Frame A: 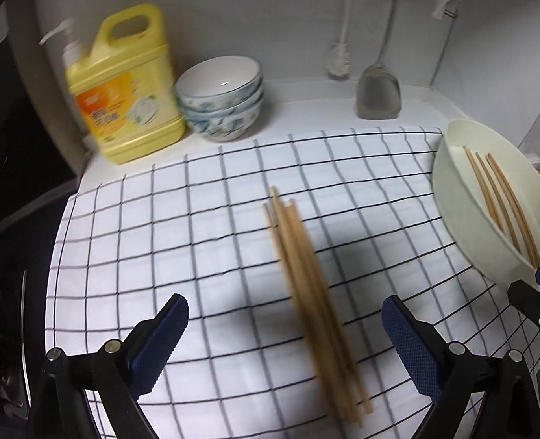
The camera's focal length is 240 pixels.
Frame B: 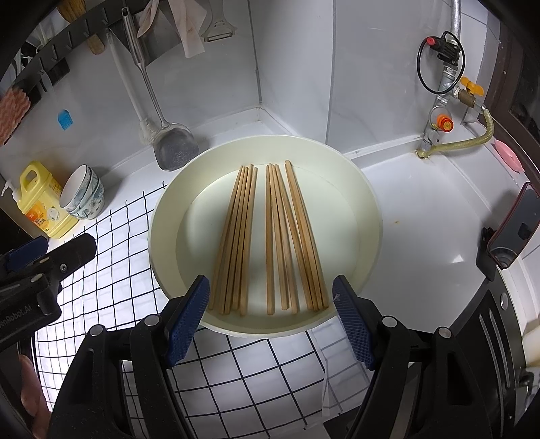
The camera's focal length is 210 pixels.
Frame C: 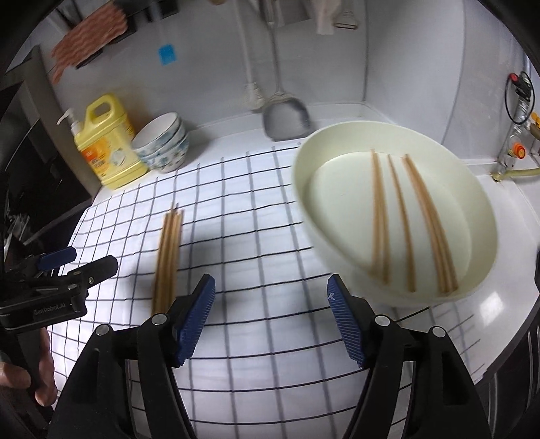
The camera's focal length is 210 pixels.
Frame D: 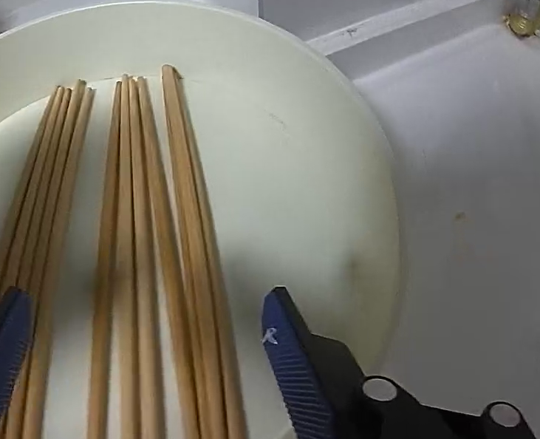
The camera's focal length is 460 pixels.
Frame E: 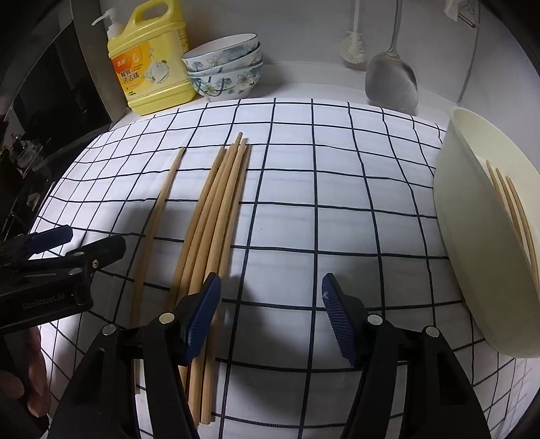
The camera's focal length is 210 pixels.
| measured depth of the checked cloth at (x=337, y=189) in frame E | 16.5 cm |
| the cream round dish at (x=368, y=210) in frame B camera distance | 24.3 cm |
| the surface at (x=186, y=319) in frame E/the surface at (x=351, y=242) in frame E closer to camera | the surface at (x=186, y=319) in frame E |
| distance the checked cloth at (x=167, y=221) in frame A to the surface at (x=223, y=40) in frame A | 27.4 cm |
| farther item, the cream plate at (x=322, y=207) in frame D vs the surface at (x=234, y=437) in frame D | the cream plate at (x=322, y=207) in frame D |
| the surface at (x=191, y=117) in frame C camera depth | 39.7 cm |
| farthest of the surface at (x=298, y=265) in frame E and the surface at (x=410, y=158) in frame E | the surface at (x=410, y=158) in frame E |
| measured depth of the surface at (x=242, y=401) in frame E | 9.0 cm |
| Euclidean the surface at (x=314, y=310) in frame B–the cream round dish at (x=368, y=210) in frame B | 14.1 cm |
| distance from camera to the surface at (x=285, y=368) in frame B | 20.6 cm |
